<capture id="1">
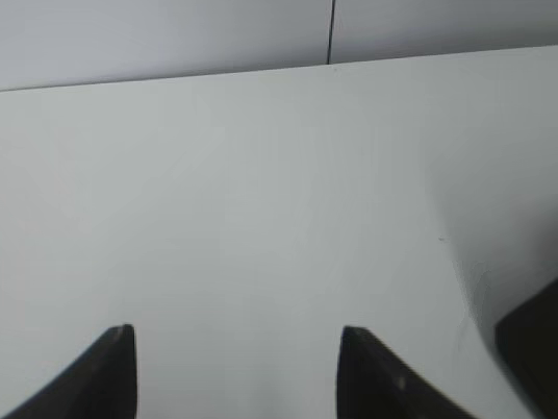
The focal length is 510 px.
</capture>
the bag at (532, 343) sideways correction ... 14 cm right
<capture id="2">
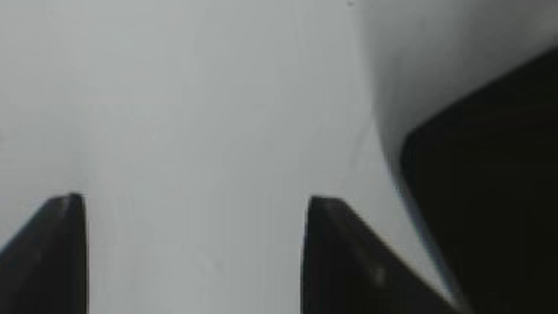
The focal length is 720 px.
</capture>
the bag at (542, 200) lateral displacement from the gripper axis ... 12 cm right
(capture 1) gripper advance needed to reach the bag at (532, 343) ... 11 cm
